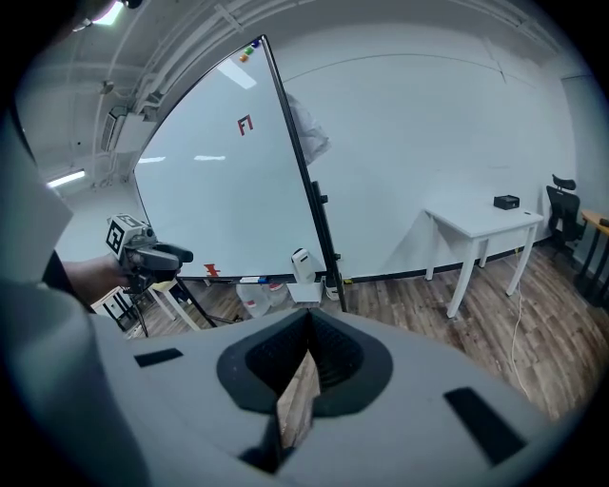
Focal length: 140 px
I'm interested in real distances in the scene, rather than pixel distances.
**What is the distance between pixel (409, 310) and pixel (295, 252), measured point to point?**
approximately 1256 millimeters

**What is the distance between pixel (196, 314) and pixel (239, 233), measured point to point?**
approximately 2089 millimeters

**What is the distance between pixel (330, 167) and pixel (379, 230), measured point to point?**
approximately 734 millimeters

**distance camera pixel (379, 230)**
approximately 1286 millimeters

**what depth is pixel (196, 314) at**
approximately 1674 millimeters

